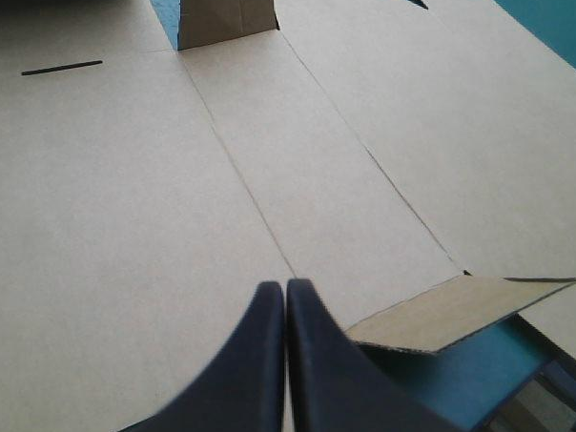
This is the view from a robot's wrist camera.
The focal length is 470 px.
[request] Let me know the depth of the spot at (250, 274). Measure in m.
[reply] The depth is 0.286 m.
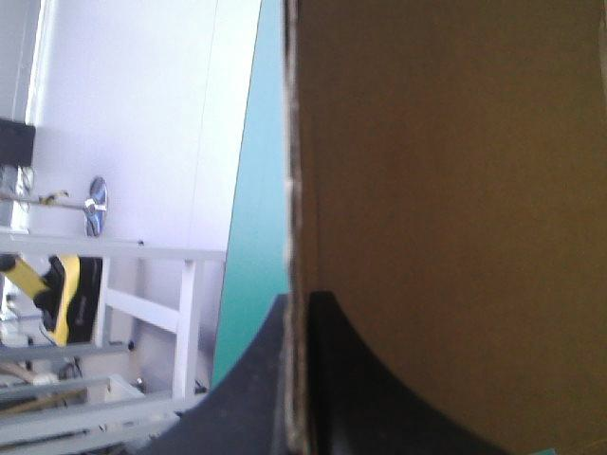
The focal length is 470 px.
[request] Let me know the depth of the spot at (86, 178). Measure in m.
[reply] The depth is 3.089 m.
